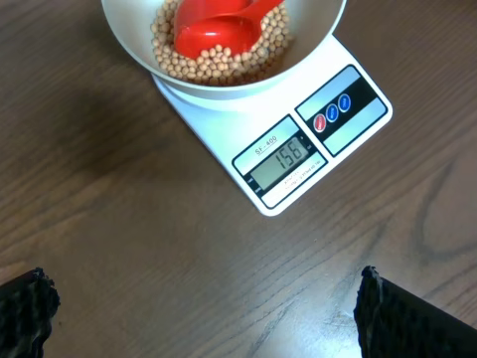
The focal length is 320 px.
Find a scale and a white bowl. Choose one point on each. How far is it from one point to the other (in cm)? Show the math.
Scale: at (279, 134), depth ≈ 28.6 cm
White bowl: at (138, 15), depth ≈ 26.3 cm
Gap across the image ≈ 15.3 cm
Depth gap = 28.6 - 26.3 = 2.3 cm
Distance = √(gap across the image² + depth gap²) = √(15.3² + 2.3²) = 15.5 cm
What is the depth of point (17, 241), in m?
0.30
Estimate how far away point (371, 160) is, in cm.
30.2
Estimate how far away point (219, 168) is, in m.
0.30
